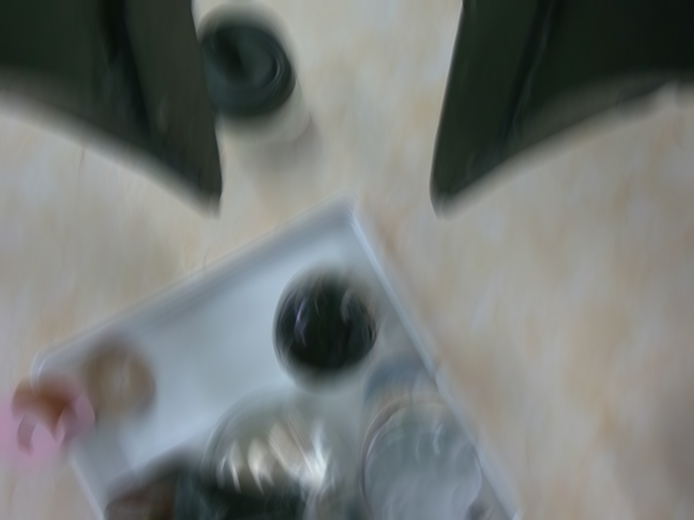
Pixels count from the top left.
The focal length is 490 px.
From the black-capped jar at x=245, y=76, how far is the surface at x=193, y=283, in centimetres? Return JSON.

{"result_cm": 15.2}

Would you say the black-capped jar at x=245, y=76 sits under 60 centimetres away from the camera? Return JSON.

{"result": true}

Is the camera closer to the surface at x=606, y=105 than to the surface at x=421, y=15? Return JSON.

{"result": true}

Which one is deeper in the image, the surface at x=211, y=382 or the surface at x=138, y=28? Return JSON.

{"result": "surface at x=211, y=382"}

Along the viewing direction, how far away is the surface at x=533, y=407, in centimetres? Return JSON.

{"result_cm": 38.2}

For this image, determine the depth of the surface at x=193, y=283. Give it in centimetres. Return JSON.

{"result_cm": 34.8}

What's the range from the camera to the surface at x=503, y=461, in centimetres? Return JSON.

{"result_cm": 38.3}

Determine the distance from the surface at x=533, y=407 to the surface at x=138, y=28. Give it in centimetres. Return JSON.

{"result_cm": 38.2}

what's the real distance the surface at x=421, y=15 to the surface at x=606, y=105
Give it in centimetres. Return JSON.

{"result_cm": 34.7}

